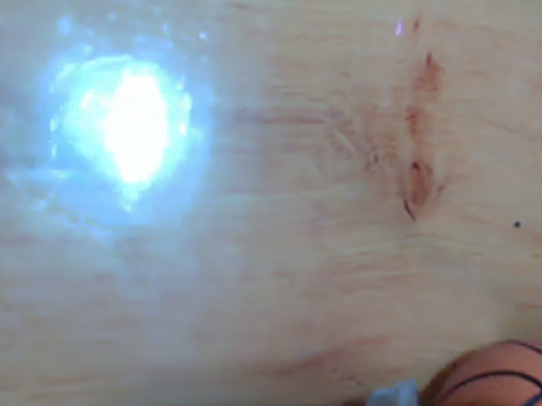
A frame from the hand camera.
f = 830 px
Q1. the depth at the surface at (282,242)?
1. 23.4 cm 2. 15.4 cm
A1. 1

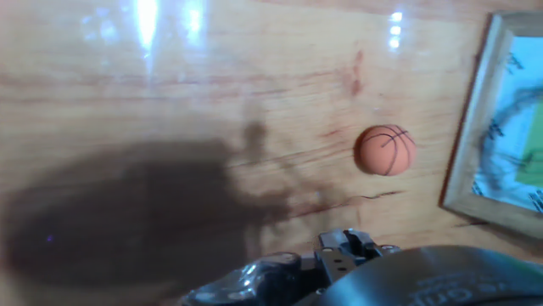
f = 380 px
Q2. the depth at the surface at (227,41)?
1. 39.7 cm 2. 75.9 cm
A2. 1

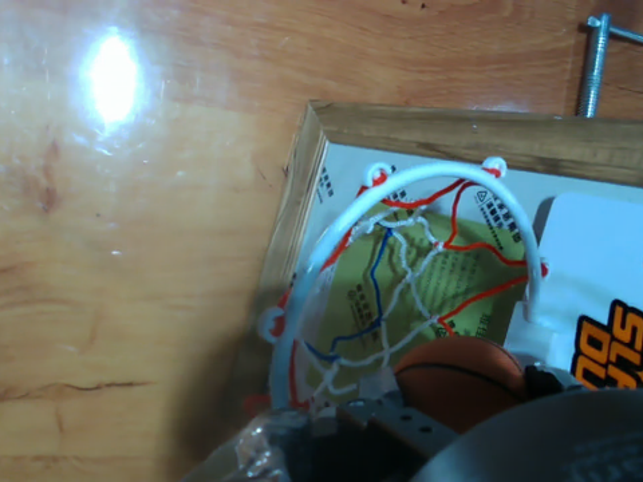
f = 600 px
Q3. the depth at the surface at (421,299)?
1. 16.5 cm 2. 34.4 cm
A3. 2

